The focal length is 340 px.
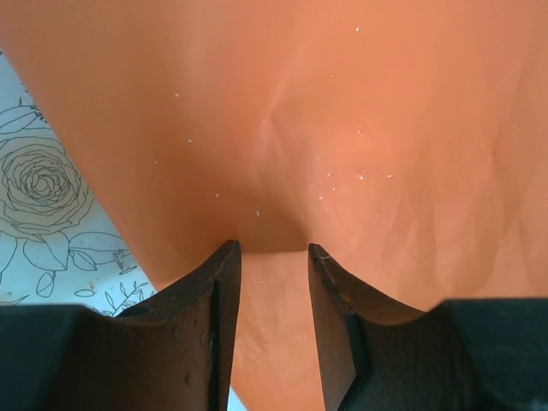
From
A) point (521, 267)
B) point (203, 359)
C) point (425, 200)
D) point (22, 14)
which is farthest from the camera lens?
point (521, 267)

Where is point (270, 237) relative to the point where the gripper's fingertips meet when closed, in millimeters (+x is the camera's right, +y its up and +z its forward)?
(-2, 4, 3)

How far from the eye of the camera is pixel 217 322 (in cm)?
9.6

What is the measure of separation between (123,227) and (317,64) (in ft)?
0.340

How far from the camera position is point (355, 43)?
0.128 metres

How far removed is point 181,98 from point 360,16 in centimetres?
7.4

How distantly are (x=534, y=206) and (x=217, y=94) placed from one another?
0.543 ft

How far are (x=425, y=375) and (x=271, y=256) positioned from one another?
0.118 meters

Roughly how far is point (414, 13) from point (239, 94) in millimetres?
74

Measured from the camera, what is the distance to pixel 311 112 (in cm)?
13.4

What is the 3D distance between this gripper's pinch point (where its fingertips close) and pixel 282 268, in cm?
1.6

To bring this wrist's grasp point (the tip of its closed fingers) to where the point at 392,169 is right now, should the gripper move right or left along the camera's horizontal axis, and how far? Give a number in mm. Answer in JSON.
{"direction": "right", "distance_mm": 53}

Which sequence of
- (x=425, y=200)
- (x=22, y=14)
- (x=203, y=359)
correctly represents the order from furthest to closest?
(x=425, y=200), (x=22, y=14), (x=203, y=359)

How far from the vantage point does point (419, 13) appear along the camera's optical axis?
127mm

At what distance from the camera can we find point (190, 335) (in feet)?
0.224

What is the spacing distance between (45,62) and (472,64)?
16.3 centimetres

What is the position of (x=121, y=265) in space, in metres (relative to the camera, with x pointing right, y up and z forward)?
(-0.066, -0.026, 0.146)

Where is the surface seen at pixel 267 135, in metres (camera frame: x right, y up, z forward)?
(-0.001, 0.028, 0.136)

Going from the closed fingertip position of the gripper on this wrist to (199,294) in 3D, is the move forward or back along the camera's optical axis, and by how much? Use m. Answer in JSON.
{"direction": "back", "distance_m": 0.062}

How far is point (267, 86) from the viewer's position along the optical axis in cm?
12.8

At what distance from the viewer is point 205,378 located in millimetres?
81

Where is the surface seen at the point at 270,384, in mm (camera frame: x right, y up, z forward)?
(0, -100, 187)

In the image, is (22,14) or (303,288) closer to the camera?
(22,14)

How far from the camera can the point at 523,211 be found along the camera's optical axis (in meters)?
0.169

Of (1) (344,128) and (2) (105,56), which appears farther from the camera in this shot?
(1) (344,128)

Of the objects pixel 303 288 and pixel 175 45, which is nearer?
pixel 175 45

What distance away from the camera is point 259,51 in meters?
0.124
